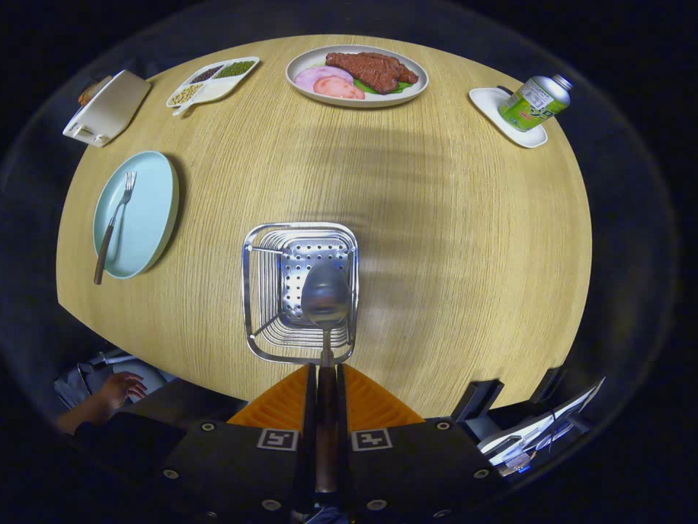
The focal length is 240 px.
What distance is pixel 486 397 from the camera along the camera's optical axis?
0.760 ft

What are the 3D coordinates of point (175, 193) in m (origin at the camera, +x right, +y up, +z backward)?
(-0.205, 0.099, -0.220)

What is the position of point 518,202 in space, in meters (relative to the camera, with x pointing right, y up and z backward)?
(0.222, 0.090, -0.243)

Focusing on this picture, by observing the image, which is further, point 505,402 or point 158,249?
point 505,402

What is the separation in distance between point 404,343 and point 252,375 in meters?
0.189

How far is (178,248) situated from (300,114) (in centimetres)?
25.1

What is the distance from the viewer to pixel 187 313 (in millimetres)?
246

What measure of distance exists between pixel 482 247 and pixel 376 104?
23.0 centimetres

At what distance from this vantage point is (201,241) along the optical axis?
24.6 centimetres

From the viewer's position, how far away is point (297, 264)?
0.238 meters

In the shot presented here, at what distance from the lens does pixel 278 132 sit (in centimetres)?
24.5

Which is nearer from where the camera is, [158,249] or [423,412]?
[158,249]

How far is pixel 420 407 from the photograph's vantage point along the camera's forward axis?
0.805 ft

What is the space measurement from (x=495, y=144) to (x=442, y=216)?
0.164m

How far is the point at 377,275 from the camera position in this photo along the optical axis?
245 millimetres

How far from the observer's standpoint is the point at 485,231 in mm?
244

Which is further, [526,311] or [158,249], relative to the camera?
[526,311]

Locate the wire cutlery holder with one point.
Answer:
(294, 288)
